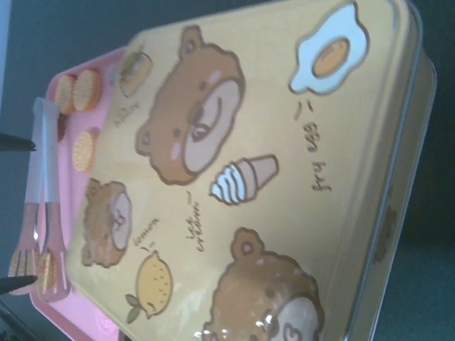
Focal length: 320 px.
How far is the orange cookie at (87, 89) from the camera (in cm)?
36.7
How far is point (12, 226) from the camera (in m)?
0.549
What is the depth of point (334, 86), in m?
0.119
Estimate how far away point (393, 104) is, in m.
0.108
